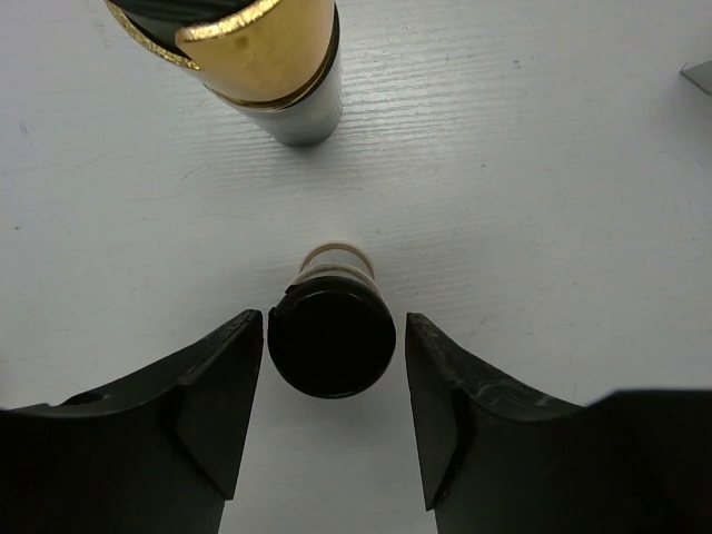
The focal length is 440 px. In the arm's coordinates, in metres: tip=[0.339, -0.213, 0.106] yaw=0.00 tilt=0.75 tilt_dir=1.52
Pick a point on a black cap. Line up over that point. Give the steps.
Black cap: pixel (332, 328)
Where the gripper would land: (331, 320)
Gap right in the image ≈ 0.000 m
Gap up in the image ≈ 0.000 m
Image right, in the arm's axes = (cos(yaw), sin(yaw)) = (cos(0.00), sin(0.00)) = (1.000, 0.000)
Image up, in the arm's axes = (-sin(yaw), cos(yaw)) = (0.000, 1.000)
Move = gap right × image right + gap up × image up = 0.000 × (1.000, 0.000) + 0.000 × (0.000, 1.000) = (0.000, 0.000) m
Target = tip + move = (0.339, -0.213) + (0.000, 0.000) = (0.339, -0.213) m
Length of the move = √(0.000² + 0.000²) = 0.000 m
Lined up before moving (within 0.02 m)? 0.000 < 0.02, so yes
